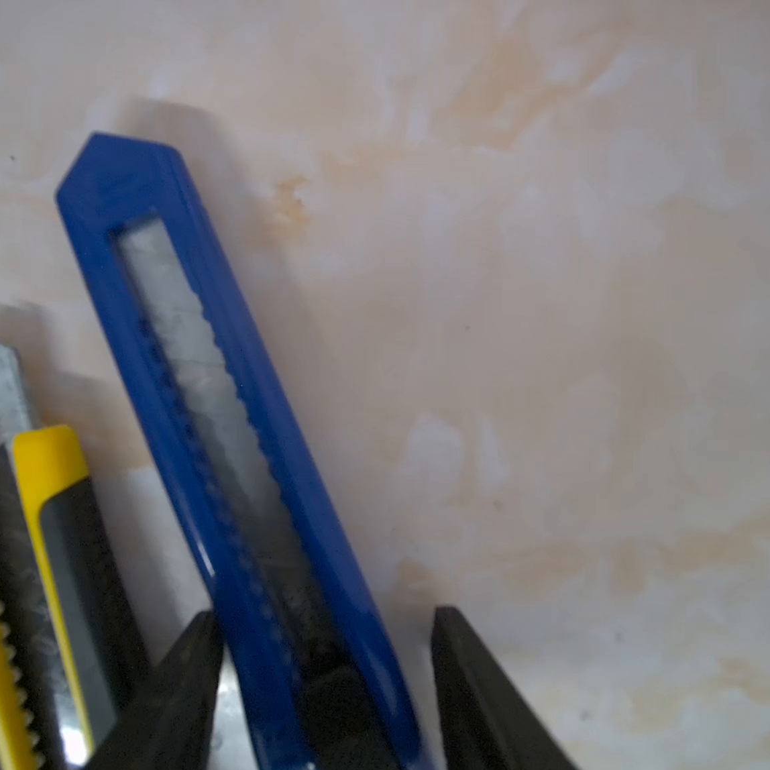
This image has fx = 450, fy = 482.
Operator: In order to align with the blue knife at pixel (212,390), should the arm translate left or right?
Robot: Should be left.
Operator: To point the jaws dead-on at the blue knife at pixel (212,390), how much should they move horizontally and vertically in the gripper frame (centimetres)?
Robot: Move the gripper 2.4 centimetres to the left and 4.7 centimetres up.
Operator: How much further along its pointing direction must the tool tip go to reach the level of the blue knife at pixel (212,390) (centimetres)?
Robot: 1.7 centimetres from the fingertips.
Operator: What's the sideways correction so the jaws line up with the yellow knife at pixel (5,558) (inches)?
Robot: It's 2.3 inches to the left.
